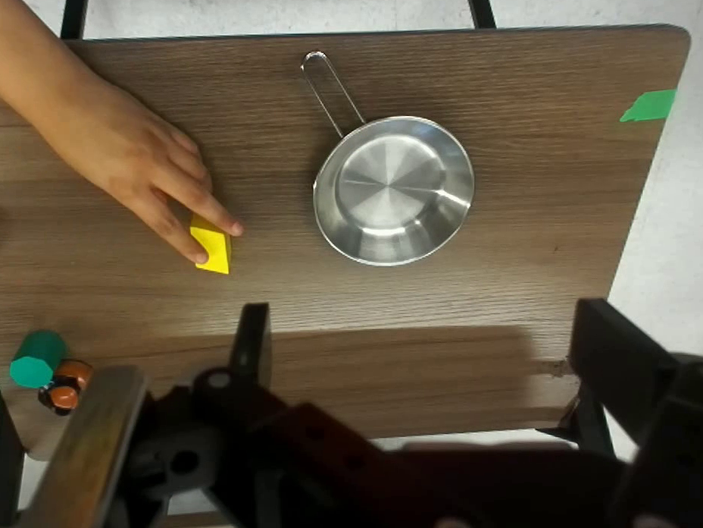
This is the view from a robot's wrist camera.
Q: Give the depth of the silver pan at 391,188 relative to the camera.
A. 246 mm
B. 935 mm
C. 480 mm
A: C
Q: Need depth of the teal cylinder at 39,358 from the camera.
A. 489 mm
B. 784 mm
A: A
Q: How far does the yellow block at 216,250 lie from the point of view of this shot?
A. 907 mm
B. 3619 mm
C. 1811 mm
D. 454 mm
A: D
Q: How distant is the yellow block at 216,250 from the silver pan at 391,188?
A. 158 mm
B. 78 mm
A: A
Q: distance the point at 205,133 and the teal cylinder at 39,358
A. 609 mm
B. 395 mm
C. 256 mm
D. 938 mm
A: C
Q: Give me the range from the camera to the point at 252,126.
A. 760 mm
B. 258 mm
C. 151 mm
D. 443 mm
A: D
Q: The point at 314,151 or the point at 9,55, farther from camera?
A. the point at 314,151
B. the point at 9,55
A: A
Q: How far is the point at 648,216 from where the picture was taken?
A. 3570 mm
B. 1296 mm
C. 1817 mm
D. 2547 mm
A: B
